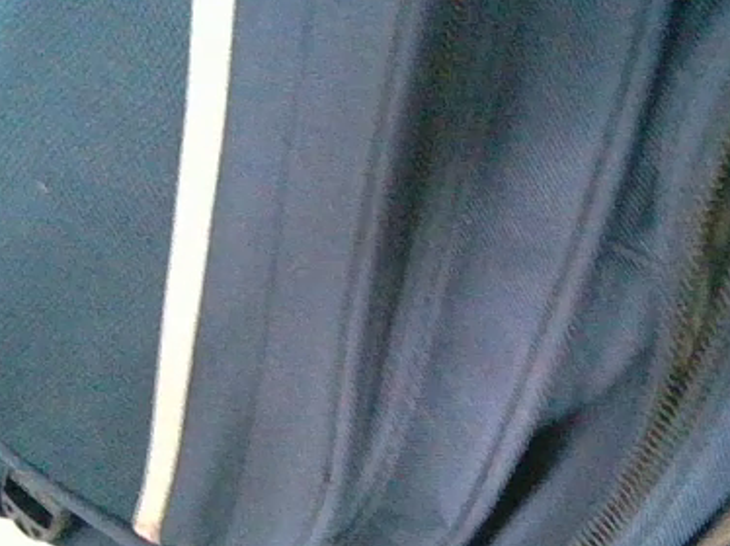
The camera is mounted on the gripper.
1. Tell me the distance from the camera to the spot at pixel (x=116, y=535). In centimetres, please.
about 21.2 centimetres
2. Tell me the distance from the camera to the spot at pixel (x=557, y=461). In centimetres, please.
about 14.9 centimetres
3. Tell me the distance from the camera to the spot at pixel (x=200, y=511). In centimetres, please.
about 19.2 centimetres
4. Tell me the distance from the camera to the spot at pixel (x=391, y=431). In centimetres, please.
about 16.3 centimetres
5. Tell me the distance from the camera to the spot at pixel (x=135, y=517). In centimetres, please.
about 20.5 centimetres
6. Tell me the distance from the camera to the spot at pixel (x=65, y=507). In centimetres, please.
about 23.0 centimetres
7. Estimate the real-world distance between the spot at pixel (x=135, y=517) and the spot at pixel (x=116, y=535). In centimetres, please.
about 1.3 centimetres
